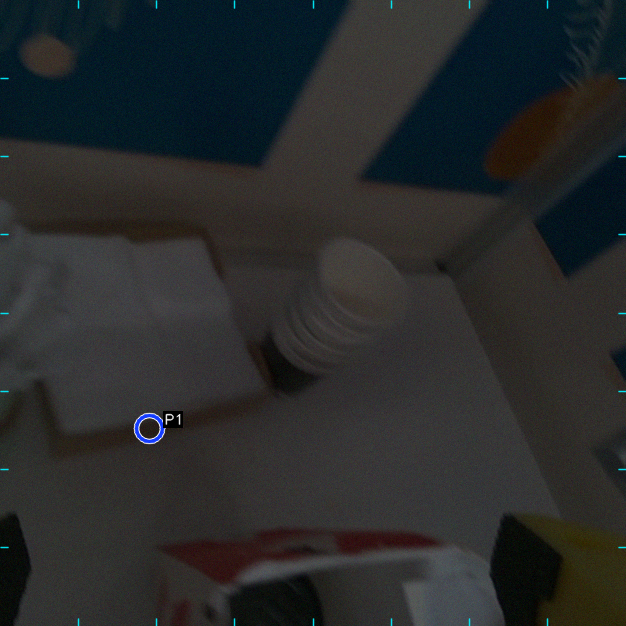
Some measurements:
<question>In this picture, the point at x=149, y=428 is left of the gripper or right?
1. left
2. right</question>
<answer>1.</answer>
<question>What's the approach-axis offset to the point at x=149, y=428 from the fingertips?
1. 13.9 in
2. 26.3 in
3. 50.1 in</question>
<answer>1.</answer>
